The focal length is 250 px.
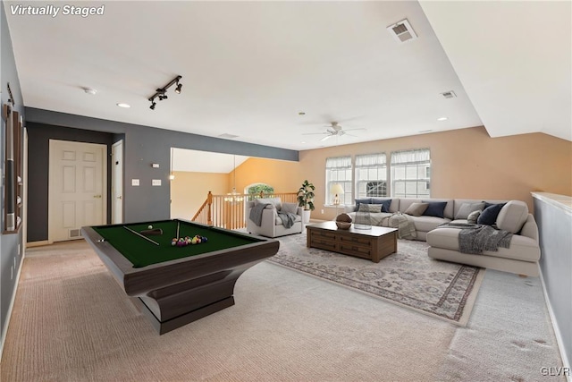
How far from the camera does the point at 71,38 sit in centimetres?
225

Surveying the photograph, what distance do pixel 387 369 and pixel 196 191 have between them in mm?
10125

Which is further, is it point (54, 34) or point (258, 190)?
point (258, 190)

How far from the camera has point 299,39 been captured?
2227mm

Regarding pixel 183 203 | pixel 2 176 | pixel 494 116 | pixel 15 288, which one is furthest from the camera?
pixel 183 203

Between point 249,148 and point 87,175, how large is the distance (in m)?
3.93

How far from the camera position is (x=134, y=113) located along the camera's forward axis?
14.8 feet

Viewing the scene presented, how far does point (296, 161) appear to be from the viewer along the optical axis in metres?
9.09

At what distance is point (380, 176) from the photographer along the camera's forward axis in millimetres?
7211

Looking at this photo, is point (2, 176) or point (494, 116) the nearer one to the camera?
point (2, 176)

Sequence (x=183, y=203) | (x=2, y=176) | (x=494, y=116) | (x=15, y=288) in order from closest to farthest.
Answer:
(x=2, y=176) < (x=15, y=288) < (x=494, y=116) < (x=183, y=203)

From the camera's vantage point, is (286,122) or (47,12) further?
(286,122)

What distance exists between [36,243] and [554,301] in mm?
7740

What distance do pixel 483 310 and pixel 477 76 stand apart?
2266 millimetres

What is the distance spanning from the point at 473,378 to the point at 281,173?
8653mm

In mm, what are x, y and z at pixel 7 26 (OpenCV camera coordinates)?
(-2265, -1338, 2039)

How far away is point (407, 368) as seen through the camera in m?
1.62

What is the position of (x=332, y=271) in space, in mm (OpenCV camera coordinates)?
(626, 1094, 3410)

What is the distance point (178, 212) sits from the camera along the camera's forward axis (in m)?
10.1

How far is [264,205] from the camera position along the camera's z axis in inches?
226

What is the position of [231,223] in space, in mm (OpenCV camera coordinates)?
(-1519, 904, 7043)

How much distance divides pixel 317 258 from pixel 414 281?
1436 millimetres

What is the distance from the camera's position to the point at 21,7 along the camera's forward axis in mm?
1885
